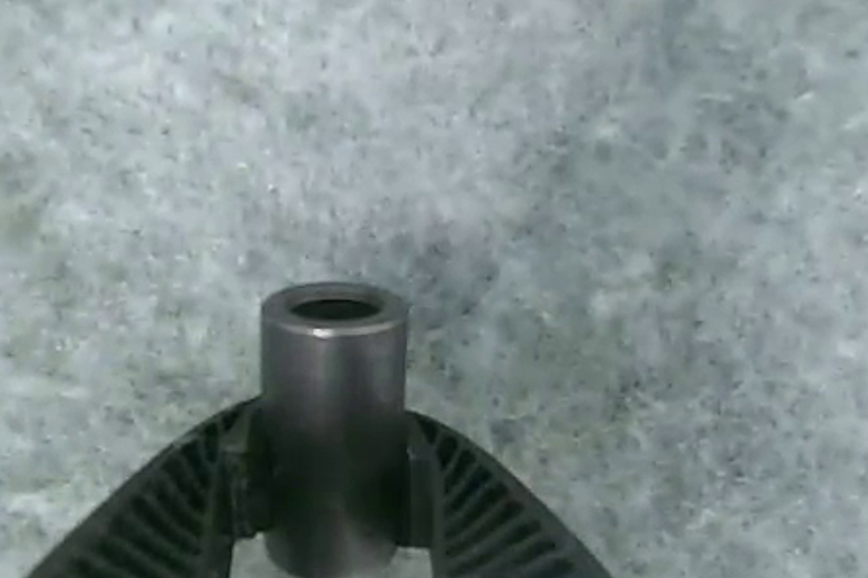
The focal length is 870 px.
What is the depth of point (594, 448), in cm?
14.3
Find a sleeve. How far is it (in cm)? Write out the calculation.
Pixel: (331, 397)
Edges: (263, 432), (407, 432)
Size in pixels = 407 − 263 = 144 px
True size ≈ 1.9 cm
Distance = focal length × true size / size in pixels = 870 × 1.9 / 144 = 11.5 cm
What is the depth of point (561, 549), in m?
0.10
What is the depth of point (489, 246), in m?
0.14
